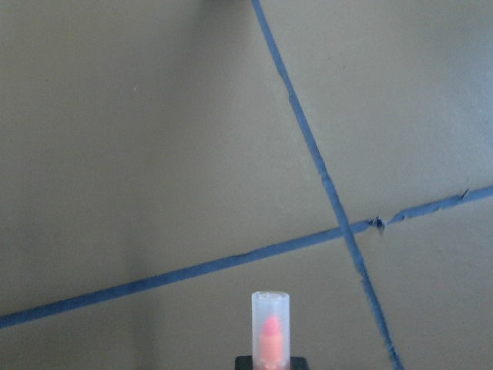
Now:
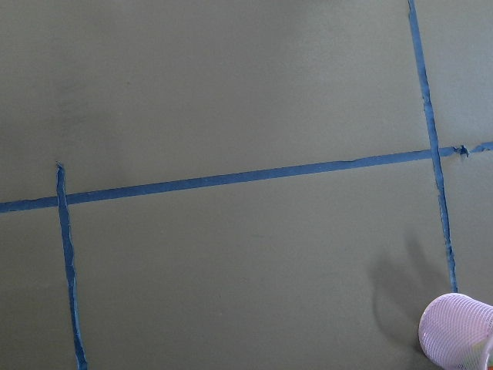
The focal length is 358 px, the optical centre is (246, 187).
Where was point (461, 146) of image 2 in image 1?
[376, 218]
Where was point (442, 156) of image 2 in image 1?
[355, 233]
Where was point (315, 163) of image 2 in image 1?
[202, 263]
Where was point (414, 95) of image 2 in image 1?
[307, 173]
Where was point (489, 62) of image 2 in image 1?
[384, 129]
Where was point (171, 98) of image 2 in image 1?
[35, 215]
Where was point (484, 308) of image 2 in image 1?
out of view
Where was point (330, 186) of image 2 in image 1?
[223, 287]
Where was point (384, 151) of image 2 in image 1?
[284, 237]
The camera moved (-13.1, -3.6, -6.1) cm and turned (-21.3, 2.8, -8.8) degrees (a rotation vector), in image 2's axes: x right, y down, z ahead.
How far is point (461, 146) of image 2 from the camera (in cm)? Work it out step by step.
In image 1: (376, 218)
Lens distortion: small
Without the rotation = (376, 218) rotated by (21.3, -2.8, 8.8) degrees = (364, 102)
Parallax in x = 364 − 461 = -97 px
Pixels from centre = 364 − 246 = 118 px
Depth = (focal length × move right − pixels from centre × move ahead) / parallax = (358 × (-13.1) − 118 × (-6.1)) / (-97) = (-4689.8 − (-719.8)) / (-97) = -3970 / (-97) = 40.9 cm
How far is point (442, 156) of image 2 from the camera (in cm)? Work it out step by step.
In image 1: (355, 233)
Lens distortion: small
Without the rotation = (355, 233) rotated by (21.3, -2.8, 8.8) degrees = (339, 114)
Parallax in x = 339 − 442 = -103 px
Pixels from centre = 339 − 246 = 93 px
Depth = (focal length × move right − pixels from centre × move ahead) / parallax = (358 × (-13.1) − 93 × (-6.1)) / (-103) = (-4689.8 − (-567.3)) / (-103) = -4122.5 / (-103) = 40.0 cm
